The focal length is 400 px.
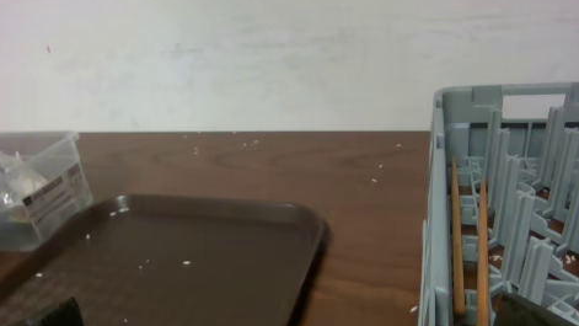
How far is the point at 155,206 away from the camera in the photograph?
1.616 feet

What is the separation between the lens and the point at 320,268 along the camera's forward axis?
1.183 feet

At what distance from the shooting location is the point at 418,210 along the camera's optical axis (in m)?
0.420

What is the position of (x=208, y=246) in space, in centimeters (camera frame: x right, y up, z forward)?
(-8.4, -8.7, 41.1)

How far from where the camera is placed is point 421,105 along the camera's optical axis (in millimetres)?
579

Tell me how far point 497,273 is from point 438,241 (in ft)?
0.395

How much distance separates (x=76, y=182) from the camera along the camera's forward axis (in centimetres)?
49.4

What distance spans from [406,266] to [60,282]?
33.4 centimetres

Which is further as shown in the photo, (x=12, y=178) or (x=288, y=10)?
(x=288, y=10)

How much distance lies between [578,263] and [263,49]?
477 mm

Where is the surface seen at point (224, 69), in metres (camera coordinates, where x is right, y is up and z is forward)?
(-0.104, 0.150, 0.651)

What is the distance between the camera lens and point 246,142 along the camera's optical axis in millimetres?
651

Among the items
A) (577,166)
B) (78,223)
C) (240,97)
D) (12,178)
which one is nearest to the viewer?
(577,166)

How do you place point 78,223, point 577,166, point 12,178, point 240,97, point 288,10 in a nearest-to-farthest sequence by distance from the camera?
point 577,166 → point 12,178 → point 78,223 → point 288,10 → point 240,97

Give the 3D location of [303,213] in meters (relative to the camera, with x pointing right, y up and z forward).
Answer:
(0.015, -0.054, 0.427)

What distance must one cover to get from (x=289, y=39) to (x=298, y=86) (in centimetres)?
7.0

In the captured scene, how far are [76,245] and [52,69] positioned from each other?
18.55 inches

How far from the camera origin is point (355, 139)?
60.2 cm

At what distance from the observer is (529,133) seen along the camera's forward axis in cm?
44.1

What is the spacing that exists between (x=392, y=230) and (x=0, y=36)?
812 mm

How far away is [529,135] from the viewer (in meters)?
0.442

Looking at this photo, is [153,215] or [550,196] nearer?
[550,196]
